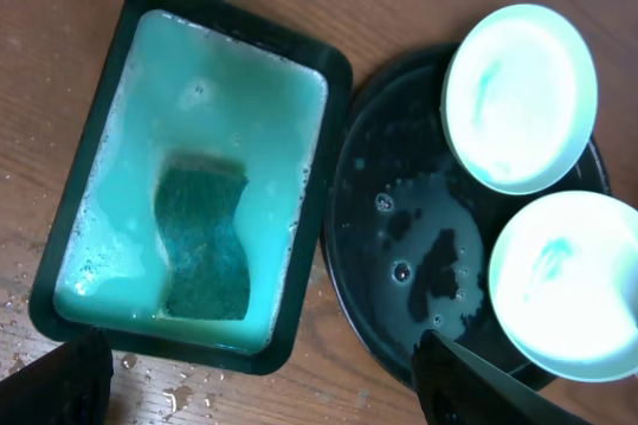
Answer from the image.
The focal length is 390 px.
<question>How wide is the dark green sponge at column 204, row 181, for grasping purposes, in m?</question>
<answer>0.058 metres.</answer>
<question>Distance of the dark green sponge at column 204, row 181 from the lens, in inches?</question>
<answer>11.9 inches.</answer>
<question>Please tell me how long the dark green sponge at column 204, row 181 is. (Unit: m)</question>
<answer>0.129 metres.</answer>
